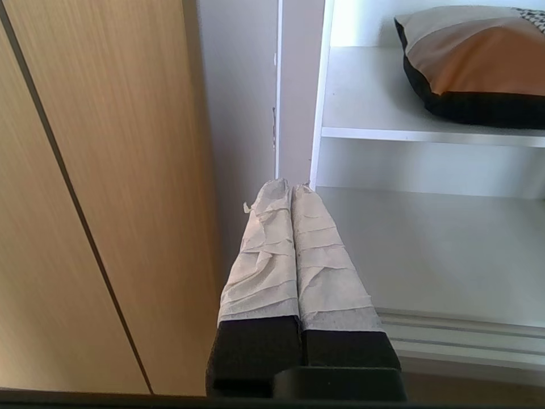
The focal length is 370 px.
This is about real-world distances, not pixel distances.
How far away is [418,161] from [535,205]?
0.382 m

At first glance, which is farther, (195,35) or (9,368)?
(9,368)

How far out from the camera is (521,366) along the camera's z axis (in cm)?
81.8

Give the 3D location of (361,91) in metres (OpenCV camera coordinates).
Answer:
(0.171, -0.219, 0.731)

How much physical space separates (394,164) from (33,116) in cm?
100.0

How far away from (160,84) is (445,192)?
3.545ft

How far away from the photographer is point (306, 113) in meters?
0.489

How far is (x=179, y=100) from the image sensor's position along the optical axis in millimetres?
336

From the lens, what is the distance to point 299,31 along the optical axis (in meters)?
0.430

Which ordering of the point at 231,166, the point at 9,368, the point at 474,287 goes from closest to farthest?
1. the point at 231,166
2. the point at 9,368
3. the point at 474,287

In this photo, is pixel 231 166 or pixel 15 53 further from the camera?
pixel 231 166

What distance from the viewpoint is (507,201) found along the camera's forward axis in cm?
117.0

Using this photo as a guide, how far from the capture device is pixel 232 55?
0.430 meters

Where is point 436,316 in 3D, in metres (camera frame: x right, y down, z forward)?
(0.374, 0.258, 0.864)

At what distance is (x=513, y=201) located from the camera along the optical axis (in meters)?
1.171

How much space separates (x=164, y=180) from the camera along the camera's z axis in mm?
390

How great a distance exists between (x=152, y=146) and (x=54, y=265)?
10.01 inches

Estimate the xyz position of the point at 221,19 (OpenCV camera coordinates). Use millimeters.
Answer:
(-57, -205, 408)

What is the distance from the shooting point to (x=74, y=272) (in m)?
0.491

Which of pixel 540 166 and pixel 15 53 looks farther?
pixel 540 166

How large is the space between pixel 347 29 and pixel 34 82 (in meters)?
0.801

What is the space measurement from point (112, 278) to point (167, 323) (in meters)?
0.115

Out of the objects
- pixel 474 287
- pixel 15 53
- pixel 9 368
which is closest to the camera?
pixel 15 53
